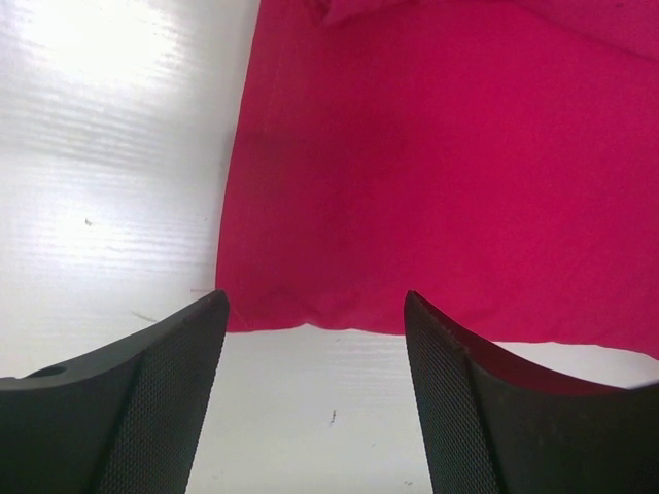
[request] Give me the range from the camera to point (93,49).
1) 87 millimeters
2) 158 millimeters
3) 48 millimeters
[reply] 2
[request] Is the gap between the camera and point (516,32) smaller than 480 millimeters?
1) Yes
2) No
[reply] 1
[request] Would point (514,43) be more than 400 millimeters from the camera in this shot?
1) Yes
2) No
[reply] 2
